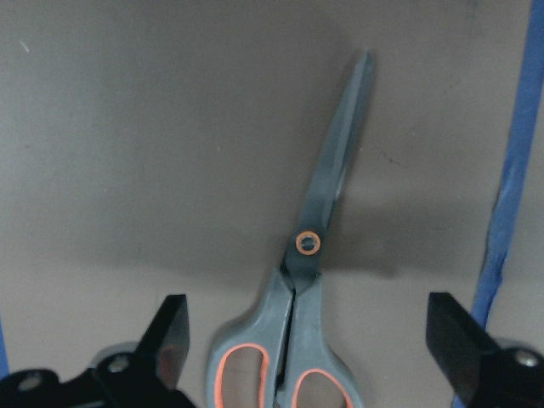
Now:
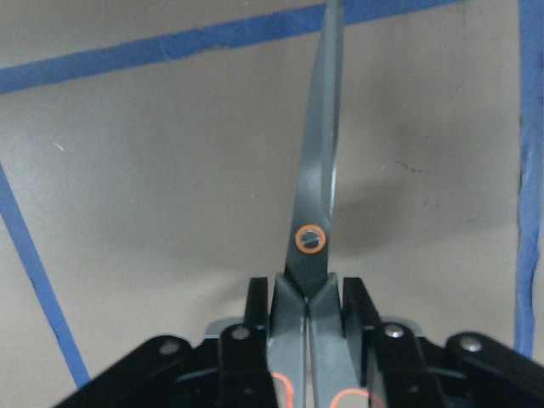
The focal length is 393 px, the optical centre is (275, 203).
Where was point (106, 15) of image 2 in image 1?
out of view
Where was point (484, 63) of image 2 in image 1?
[484, 64]
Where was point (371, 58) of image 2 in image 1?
[371, 32]
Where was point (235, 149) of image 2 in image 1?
[212, 96]
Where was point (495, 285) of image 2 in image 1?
hidden
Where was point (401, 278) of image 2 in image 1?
[356, 274]
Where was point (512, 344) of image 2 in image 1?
hidden
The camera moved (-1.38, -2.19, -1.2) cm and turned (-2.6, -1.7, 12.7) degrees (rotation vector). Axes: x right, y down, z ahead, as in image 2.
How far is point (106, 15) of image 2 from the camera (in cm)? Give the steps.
Match in image 1: out of view, so can't triangulate
Depth by eye ≈ 16.2 cm
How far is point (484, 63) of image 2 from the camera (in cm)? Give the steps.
Match in image 1: (484, 64)
Lens distortion: small
Corrected for the turn = (484, 64) rotated by (2.6, 1.7, -12.7) degrees = (464, -4)
Parallax in y = -4 − 63 = -67 px
Pixels from centre = -4 − 203 = -207 px
Depth = (focal length × move down − pixels from centre × move ahead) / parallax = (393 × (-2.19) − (-207) × (-1.2)) / (-67) = (-860.67 − 248.4) / (-67) = -1109.07 / (-67) = 16.6 cm
